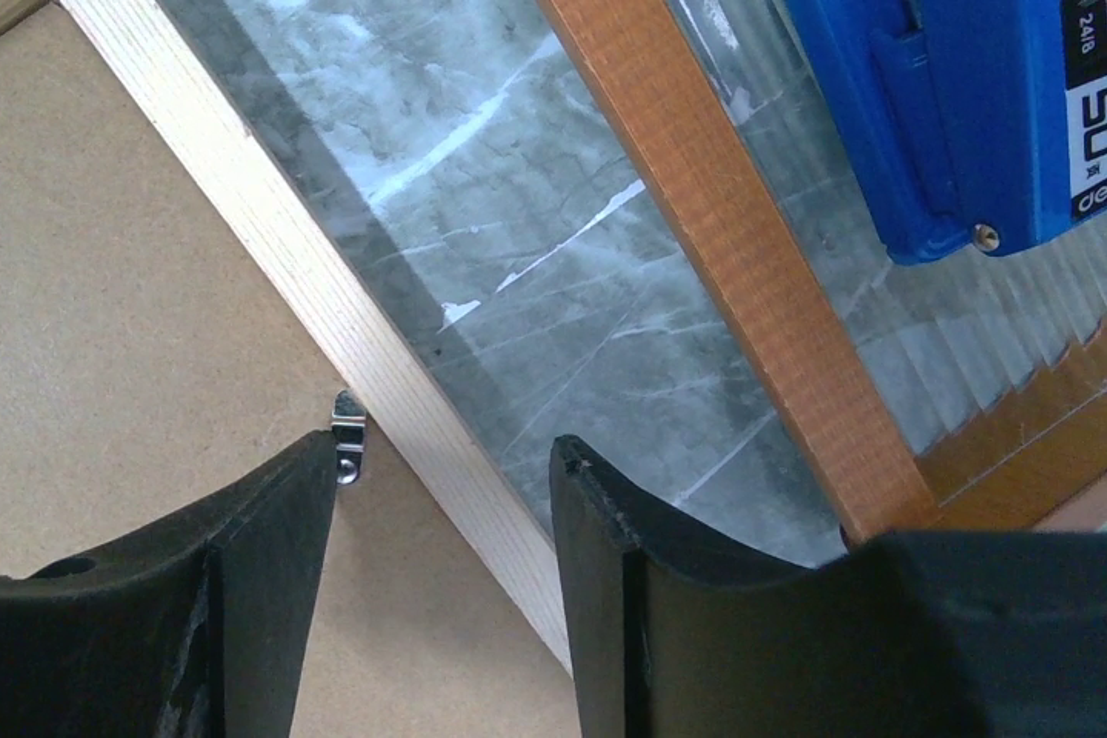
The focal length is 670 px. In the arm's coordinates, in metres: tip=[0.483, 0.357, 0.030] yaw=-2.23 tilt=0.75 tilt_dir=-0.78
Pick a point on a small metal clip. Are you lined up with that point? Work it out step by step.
Small metal clip: at (349, 414)
Going straight down, the gripper lands at: (442, 449)
Error right in the picture ~ -0.021 m
Error up in the picture ~ 0.008 m
Picture right, in the arm's axes = (cos(yaw), sin(yaw)) = (cos(-2.23), sin(-2.23)) = (-0.612, -0.790)
Picture up, in the arm's axes = (-sin(yaw), cos(yaw)) = (0.790, -0.612)
Move = error right * picture right + error up * picture up = -0.021 * (-0.612, -0.790) + 0.008 * (0.790, -0.612) = (0.019, 0.012) m
Target = tip + move = (0.483, 0.357) + (0.019, 0.012) = (0.502, 0.369) m
Distance to move = sqrt(0.019**2 + 0.012**2) = 0.022 m
Lined up (within 0.02 m)? 0.022 >= 0.02, so no
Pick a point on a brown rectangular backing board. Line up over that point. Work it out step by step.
Brown rectangular backing board: at (65, 362)
Going straight down, the gripper lands at: (442, 449)
Error right in the picture ~ -0.082 m
Error up in the picture ~ 0.020 m
Picture right, in the arm's axes = (cos(yaw), sin(yaw)) = (cos(-2.23), sin(-2.23)) = (-0.612, -0.790)
Picture up, in the arm's axes = (-sin(yaw), cos(yaw)) = (0.790, -0.612)
Move = error right * picture right + error up * picture up = -0.082 * (-0.612, -0.790) + 0.020 * (0.790, -0.612) = (0.066, 0.053) m
Target = tip + move = (0.483, 0.357) + (0.066, 0.053) = (0.549, 0.410) m
Distance to move = sqrt(0.066**2 + 0.053**2) = 0.085 m
Lined up already (within 0.02 m)? 0.085 >= 0.02, so no
